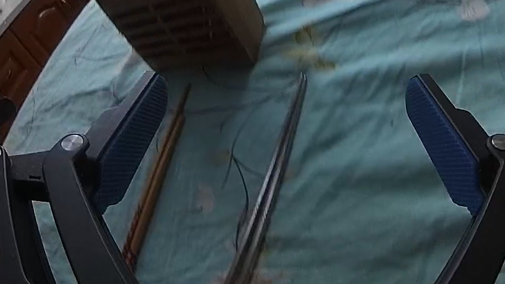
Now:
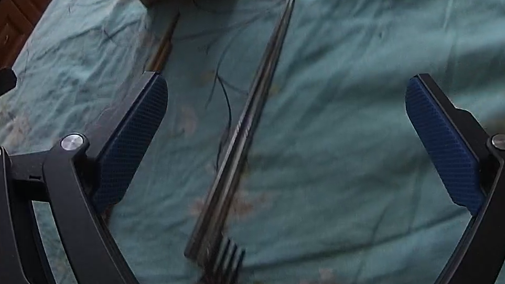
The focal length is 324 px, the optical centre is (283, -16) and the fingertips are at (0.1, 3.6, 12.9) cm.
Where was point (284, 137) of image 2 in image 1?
[300, 221]
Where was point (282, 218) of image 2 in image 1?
out of view
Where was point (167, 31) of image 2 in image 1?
[179, 102]
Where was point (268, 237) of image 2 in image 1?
out of view
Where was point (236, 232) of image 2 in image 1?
out of view
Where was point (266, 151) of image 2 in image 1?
[283, 233]
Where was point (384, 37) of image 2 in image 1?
[395, 125]
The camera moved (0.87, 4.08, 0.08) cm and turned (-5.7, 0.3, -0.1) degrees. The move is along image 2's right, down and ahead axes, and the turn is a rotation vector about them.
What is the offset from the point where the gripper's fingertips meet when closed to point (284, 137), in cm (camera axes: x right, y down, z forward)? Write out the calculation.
In image 1: (300, 221)
Lens distortion: too large to triangulate
Depth: about 17.3 cm
Right of the camera: about 0.1 cm
Down from the camera: about 8.9 cm
Offset = (right, down, depth) - fingertips = (0.1, 8.9, 17.3) - (0.1, 3.6, 12.9) = (0.0, 5.3, 4.4) cm
Between the fingers? no
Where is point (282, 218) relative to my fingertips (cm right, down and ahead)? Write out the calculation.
In image 1: out of view, so can't triangulate
Depth: about 13.4 cm
Right of the camera: about 0.0 cm
Down from the camera: about 11.9 cm
Offset = (right, down, depth) - fingertips = (0.0, 11.9, 13.4) - (0.1, 3.6, 12.9) = (-0.1, 8.3, 0.5) cm
Between the fingers? no
